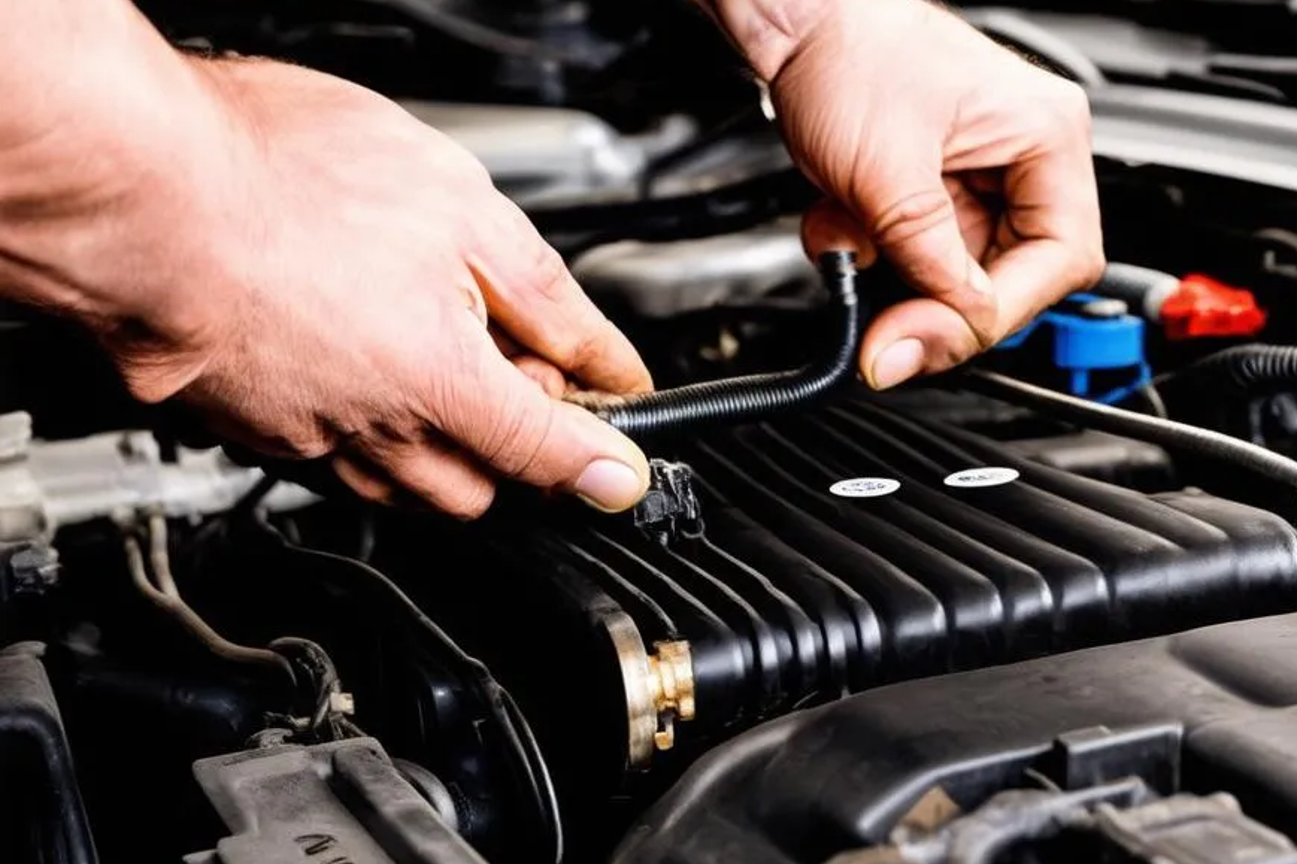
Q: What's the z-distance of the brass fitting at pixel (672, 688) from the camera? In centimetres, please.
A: The depth is 96.7 centimetres.
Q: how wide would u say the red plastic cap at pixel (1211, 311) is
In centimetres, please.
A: It measures about 2.8 centimetres.
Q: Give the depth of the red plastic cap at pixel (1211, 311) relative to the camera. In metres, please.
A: The camera is 1.286 metres from the red plastic cap at pixel (1211, 311).
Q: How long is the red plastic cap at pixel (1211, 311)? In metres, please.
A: It comes to about 0.051 metres.
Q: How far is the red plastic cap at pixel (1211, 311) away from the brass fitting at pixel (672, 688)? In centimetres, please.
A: Straight line: 43.6 centimetres.
